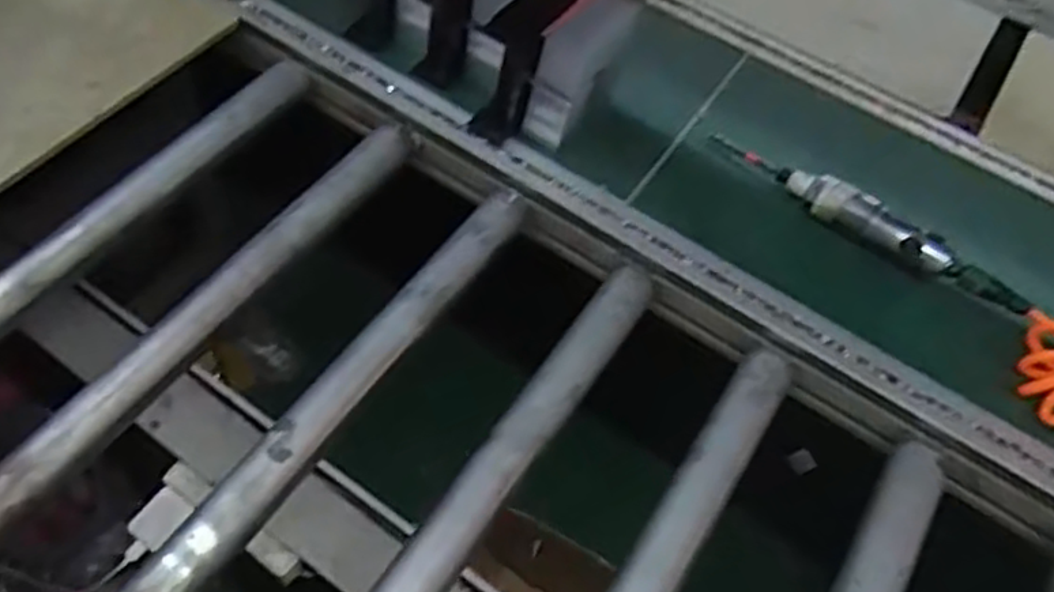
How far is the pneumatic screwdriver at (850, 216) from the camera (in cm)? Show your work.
Edge pixels: (714, 137), (1031, 310)
True size across the line of sight: about 36.0 cm
Apparent size = sqrt((1031 - 714)^2 + (310 - 137)^2) = 361 px
Focal length: about 860 px
Distance = focal length * true size / apparent size = 860 * 36.0 / 361 = 85.8 cm
